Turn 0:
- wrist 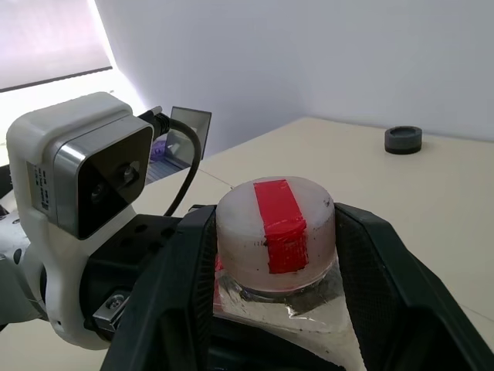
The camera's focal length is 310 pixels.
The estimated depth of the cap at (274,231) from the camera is 3.4 inches.
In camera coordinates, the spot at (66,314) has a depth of 4.9 inches.
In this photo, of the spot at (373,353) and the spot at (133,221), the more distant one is the spot at (133,221).
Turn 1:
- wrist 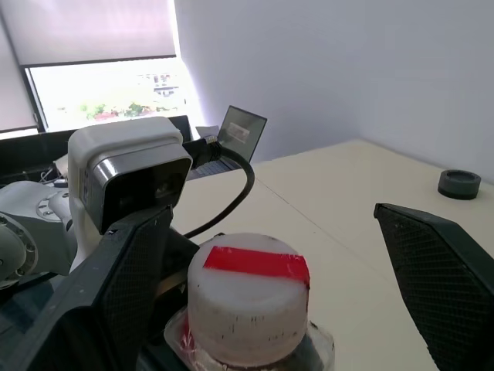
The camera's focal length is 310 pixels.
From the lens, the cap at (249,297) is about 3.3 inches away.
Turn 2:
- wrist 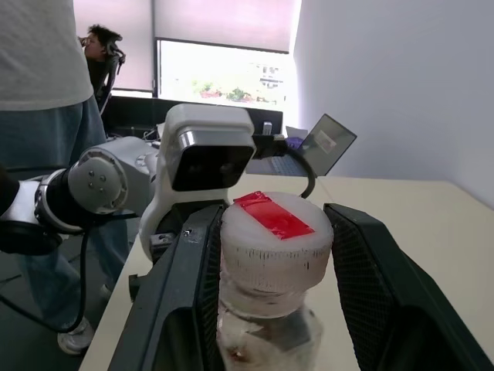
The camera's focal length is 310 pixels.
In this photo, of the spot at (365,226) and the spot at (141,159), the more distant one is the spot at (141,159).
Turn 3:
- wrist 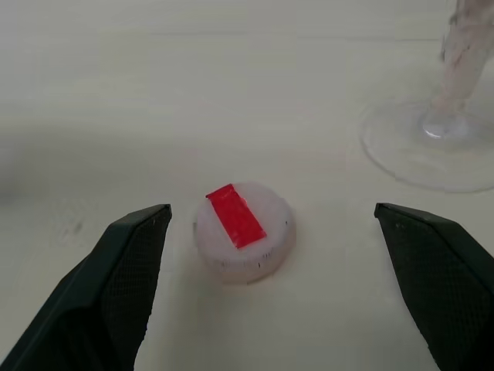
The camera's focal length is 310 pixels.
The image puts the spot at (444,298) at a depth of 2.7 inches.
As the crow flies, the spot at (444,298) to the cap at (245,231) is 2.4 inches.
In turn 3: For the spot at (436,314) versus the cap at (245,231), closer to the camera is the spot at (436,314).
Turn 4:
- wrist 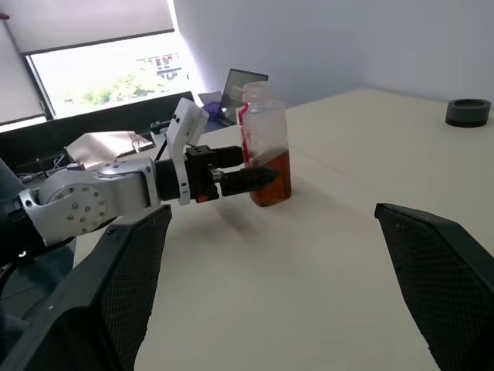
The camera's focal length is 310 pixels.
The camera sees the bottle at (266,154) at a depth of 14.4 inches.
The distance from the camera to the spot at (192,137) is 12.7 inches.
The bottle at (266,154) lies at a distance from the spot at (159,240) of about 11.3 inches.
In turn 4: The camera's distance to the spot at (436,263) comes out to 2.8 inches.
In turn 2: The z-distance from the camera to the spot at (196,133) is 5.7 inches.
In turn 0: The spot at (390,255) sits 2.6 inches from the camera.
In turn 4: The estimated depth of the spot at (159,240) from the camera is 3.5 inches.
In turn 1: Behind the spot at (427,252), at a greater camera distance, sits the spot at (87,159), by 1.5 inches.
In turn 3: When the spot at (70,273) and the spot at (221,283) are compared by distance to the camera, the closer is the spot at (70,273).
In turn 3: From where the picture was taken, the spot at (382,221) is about 3.8 inches away.
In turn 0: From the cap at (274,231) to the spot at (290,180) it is 1.2 inches.
